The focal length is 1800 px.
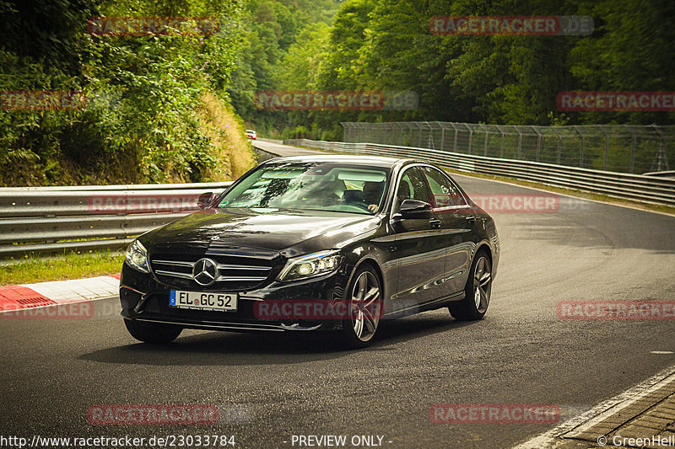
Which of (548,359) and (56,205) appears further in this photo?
(56,205)

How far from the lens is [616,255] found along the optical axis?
3384cm

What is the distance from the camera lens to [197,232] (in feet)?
47.4

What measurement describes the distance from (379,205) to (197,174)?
27778mm

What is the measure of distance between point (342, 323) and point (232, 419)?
3911mm

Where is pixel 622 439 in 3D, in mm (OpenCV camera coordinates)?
(1576, 1191, 9977)

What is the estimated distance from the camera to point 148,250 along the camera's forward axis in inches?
565

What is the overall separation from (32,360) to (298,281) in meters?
2.09

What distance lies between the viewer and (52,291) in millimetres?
20500

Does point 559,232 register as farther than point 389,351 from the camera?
Yes

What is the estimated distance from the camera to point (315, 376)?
12.7m

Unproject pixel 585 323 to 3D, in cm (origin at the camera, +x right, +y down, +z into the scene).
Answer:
(259, 104, 1883)

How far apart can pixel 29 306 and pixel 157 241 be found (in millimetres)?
5120

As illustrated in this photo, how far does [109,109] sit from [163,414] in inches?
933

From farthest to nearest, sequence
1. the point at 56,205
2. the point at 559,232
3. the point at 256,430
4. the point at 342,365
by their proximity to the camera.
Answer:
the point at 559,232
the point at 56,205
the point at 342,365
the point at 256,430

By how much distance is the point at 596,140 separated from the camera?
78.5 m

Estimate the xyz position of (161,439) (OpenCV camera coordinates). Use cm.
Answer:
(-93, 114, 953)

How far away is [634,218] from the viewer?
5169 centimetres

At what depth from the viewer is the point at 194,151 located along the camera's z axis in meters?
42.8

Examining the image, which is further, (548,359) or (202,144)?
(202,144)

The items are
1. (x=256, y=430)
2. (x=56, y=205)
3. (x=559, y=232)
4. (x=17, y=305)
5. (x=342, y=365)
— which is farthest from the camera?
(x=559, y=232)

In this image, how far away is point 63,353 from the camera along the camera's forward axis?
14.3 m

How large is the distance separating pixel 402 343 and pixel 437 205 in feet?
8.51
